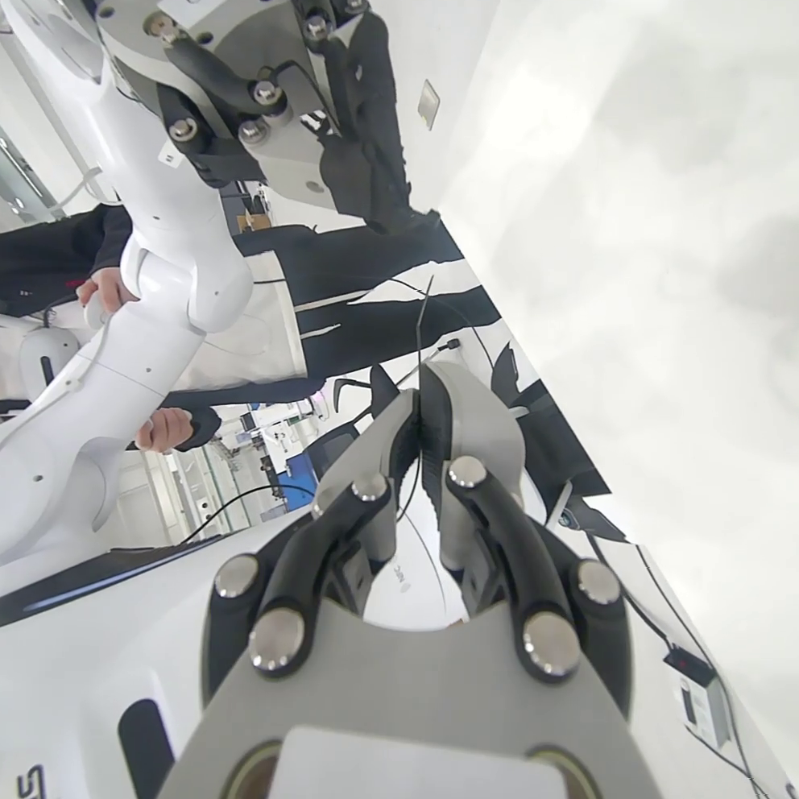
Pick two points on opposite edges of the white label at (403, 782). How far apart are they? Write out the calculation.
Real size ≈ 3.5 cm
Endpoints: (273, 782), (564, 782)
Size in the image = 564 - 273 = 291 px
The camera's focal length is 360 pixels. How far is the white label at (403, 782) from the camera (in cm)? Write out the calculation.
Distance = focal length * real size / size in the image = 360 * 3.5 / 291 = 4.3 cm
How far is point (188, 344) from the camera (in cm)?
42.6
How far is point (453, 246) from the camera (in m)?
1.038
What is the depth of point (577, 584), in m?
0.067
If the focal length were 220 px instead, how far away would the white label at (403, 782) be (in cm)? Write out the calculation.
Distance = focal length * real size / size in the image = 220 * 3.5 / 291 = 2.6 cm
